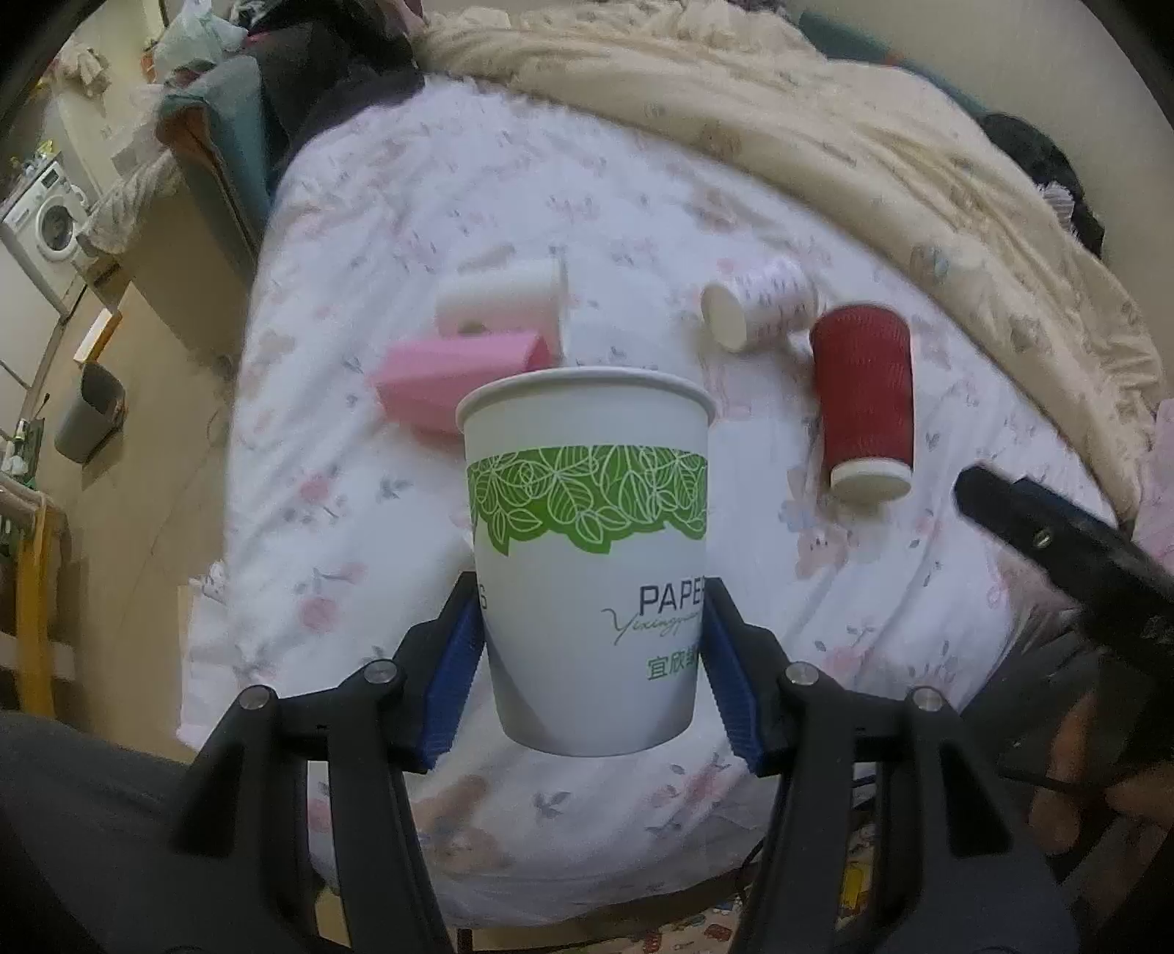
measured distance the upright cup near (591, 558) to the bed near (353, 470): 0.225 m
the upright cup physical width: 0.051 m
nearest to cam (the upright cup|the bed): the upright cup
